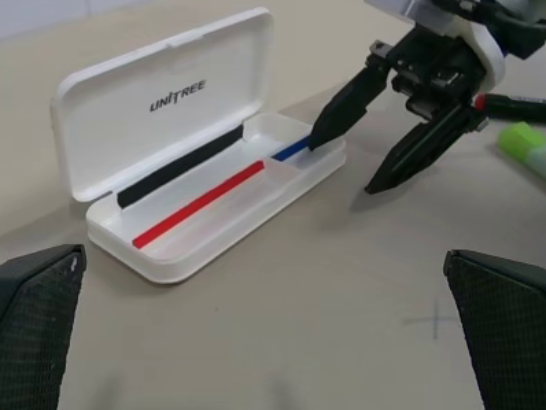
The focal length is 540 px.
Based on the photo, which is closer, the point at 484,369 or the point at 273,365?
the point at 484,369

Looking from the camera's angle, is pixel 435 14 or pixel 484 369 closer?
pixel 484 369

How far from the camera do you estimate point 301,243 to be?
32.6 centimetres

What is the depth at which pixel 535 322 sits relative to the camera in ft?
0.257

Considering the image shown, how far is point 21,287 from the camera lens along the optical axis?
0.239ft

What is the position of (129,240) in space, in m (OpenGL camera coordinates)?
(-0.083, -0.021, -0.308)

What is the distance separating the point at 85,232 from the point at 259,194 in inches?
4.35

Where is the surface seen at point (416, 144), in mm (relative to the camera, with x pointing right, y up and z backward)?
(86, 36, -335)

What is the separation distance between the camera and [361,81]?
1.219ft

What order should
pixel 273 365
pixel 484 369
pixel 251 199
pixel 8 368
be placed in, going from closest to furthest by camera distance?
pixel 8 368 → pixel 484 369 → pixel 273 365 → pixel 251 199

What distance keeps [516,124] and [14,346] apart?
0.429 metres

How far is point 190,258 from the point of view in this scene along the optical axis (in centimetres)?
29.1

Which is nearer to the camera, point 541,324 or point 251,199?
point 541,324

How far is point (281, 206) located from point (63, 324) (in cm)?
26.5

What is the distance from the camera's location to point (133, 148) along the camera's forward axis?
32.3cm

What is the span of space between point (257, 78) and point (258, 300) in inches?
7.00

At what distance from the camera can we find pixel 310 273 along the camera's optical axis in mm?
305

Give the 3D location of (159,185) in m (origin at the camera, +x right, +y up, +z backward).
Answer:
(-0.074, 0.012, -0.352)

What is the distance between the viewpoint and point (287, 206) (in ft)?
1.164

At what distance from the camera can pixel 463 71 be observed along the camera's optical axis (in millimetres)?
334

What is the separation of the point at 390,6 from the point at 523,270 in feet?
0.849

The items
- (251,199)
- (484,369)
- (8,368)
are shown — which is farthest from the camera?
(251,199)

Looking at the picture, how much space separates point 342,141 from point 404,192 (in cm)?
5.6
